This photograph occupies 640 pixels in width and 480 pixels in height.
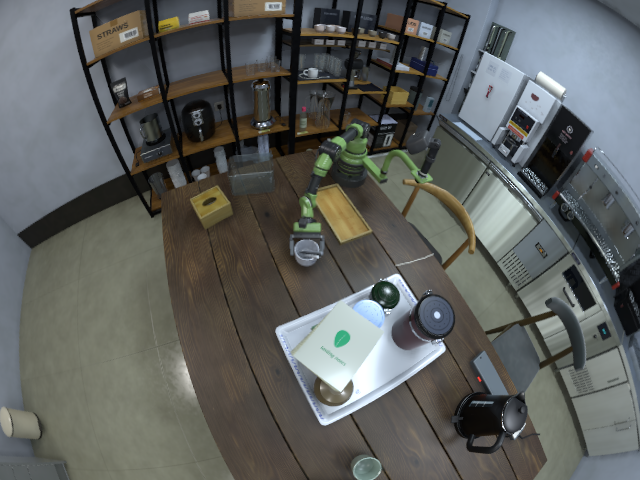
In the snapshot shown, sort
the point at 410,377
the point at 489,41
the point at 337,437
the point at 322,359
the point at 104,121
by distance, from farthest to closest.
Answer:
the point at 489,41 > the point at 104,121 > the point at 410,377 > the point at 337,437 > the point at 322,359

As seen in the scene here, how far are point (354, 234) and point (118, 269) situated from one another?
6.226ft

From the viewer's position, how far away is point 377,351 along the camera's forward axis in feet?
2.348

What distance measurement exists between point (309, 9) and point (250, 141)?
4.566 feet

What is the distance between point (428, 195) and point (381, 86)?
134.7cm

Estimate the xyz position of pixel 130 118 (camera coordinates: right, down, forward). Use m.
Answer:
(-1.566, -1.004, 1.395)

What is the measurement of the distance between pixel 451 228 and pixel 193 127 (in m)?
2.387

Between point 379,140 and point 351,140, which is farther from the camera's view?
point 379,140

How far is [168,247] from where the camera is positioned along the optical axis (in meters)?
0.858

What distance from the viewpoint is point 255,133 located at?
1765 mm

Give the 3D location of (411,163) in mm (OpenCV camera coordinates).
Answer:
(317, -265, 773)

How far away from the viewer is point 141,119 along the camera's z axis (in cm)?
134.0

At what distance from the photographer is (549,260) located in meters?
1.254

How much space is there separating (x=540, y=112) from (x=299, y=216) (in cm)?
191.3

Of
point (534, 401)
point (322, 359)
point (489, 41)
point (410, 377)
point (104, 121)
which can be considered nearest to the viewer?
point (322, 359)

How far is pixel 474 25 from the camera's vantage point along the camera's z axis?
1415mm

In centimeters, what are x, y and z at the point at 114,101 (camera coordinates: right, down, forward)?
(-158.4, -106.8, 117.2)

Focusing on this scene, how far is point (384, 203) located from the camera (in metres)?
1.101

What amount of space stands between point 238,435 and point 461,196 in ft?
7.586

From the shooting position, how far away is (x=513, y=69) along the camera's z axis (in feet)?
3.561

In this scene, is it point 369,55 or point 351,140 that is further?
point 369,55

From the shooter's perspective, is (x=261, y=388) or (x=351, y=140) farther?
(x=351, y=140)

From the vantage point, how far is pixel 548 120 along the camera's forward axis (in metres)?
1.084
